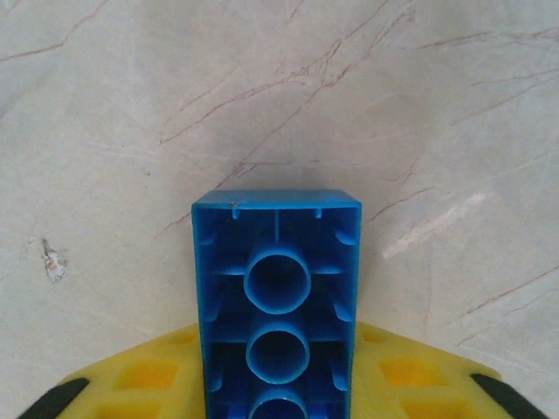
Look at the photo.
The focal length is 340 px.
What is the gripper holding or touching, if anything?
A blue toy building brick
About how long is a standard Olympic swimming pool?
An Olympic swimming pool is 50 metres long.
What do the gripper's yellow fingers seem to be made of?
Plastic or rubber
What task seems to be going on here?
The gripper seems to be picking up or putting down a toy brick.
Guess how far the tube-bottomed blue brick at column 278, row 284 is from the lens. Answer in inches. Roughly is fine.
3 inches
